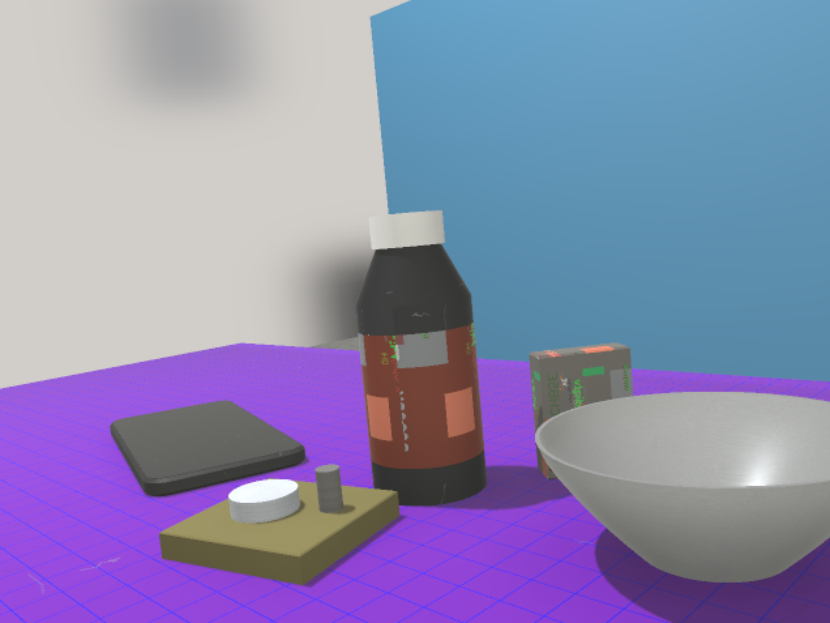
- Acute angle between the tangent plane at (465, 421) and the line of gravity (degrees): 0°
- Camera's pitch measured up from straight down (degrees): 84°
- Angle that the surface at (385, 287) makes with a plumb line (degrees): 26°
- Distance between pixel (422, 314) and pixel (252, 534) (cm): 10cm
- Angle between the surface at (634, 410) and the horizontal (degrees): 64°
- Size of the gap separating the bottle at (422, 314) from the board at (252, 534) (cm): 1cm
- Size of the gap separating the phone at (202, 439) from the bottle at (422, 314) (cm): 5cm
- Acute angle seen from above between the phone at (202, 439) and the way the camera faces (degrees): 27°
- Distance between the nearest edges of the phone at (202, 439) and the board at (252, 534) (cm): 4cm
